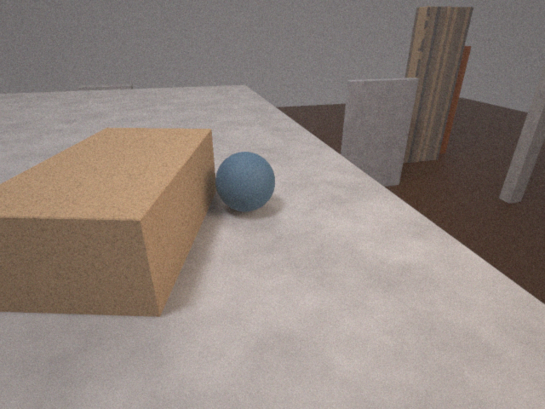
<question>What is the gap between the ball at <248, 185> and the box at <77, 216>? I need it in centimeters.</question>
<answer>1 centimeter</answer>
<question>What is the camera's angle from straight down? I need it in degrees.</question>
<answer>63 deg</answer>
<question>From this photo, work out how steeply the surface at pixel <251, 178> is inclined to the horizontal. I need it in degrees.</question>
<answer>62 deg</answer>
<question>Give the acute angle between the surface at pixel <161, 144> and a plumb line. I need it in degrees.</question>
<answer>90 deg</answer>
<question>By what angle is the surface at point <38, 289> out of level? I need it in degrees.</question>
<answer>90 deg</answer>
